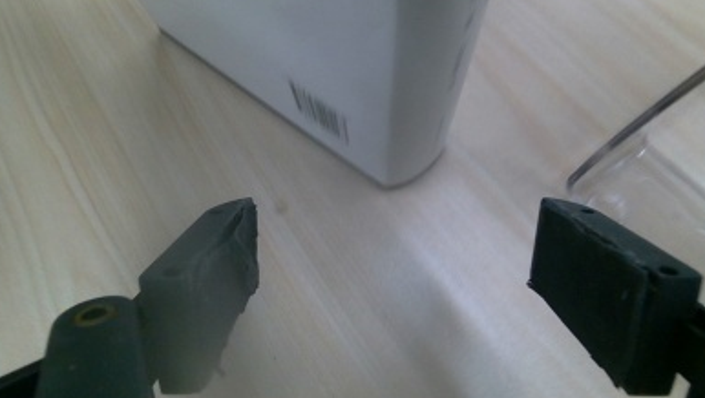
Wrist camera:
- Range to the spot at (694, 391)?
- 6.1 cm.
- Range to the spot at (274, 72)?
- 14.9 cm.
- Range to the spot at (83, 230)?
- 16.2 cm.
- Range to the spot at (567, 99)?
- 18.4 cm.
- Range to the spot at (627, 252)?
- 7.0 cm.
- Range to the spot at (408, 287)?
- 15.1 cm.
